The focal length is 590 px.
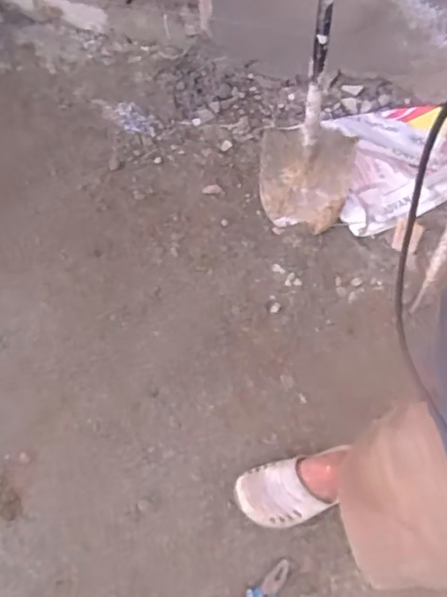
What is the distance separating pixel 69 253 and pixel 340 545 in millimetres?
871

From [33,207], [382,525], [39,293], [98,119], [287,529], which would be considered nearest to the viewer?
[382,525]

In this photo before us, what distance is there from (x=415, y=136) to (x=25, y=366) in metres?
1.23

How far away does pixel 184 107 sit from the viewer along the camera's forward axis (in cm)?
173.9

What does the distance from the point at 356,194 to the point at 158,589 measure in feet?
3.42

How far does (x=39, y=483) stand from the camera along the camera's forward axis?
119.6 cm

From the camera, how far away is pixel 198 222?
5.071ft

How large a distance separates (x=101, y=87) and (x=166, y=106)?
0.703ft

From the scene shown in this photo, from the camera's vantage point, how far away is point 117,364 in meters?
1.31

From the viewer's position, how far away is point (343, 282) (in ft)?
4.93

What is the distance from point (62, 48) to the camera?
1809mm

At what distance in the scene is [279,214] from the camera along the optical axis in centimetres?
156.1

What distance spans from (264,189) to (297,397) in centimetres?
55.2

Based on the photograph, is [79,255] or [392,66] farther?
[392,66]

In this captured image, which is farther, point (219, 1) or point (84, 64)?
point (84, 64)

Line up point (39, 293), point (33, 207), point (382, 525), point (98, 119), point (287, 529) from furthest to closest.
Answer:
point (98, 119)
point (33, 207)
point (39, 293)
point (287, 529)
point (382, 525)

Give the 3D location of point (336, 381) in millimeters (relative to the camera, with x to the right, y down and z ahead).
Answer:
(250, 180, 1357)

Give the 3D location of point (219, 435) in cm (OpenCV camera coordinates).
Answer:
(-1.1, 28.2, 127.7)

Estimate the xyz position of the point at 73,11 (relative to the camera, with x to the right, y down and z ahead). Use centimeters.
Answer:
(-48.3, -92.7, 178.2)

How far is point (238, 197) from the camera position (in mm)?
1607

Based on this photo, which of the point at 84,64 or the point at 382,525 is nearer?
the point at 382,525

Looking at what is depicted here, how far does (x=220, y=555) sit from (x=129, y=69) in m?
1.38

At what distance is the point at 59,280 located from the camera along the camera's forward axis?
4.564 ft
